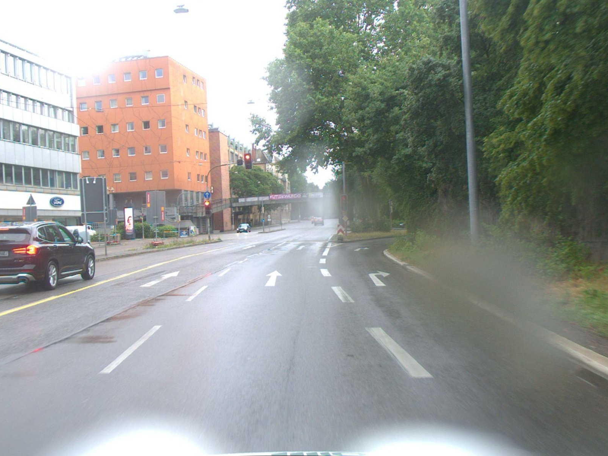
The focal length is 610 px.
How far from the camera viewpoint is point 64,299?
507 inches

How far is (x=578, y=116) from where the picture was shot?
12583 millimetres

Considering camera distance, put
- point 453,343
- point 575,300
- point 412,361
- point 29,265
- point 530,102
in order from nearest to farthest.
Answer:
point 412,361
point 453,343
point 575,300
point 29,265
point 530,102

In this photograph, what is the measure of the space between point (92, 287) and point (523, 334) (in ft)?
36.0

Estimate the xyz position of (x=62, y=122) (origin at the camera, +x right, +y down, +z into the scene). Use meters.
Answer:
(-23.15, -9.65, 58.15)

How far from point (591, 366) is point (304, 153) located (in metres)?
51.9

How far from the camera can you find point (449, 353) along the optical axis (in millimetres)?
7467

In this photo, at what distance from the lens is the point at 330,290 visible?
47.3ft

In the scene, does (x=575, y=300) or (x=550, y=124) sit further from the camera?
(x=550, y=124)

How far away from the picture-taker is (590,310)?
865 centimetres

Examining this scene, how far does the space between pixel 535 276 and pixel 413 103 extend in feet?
36.0

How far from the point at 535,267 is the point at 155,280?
990cm

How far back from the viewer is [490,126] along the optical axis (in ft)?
70.6

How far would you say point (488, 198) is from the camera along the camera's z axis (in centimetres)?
2648

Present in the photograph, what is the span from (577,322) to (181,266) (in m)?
16.2

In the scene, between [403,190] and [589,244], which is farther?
[403,190]

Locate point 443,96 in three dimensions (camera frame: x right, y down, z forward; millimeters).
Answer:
(5044, -4550, 22373)

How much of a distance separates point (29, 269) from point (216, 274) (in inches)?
242

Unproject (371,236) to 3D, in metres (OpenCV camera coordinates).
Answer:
(5.91, 0.73, 54.17)

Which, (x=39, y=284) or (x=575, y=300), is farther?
(x=39, y=284)

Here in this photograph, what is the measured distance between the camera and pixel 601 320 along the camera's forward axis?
8.09 m

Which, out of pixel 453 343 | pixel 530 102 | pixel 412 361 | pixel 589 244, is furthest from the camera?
pixel 589 244

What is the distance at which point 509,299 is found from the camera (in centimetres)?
1134
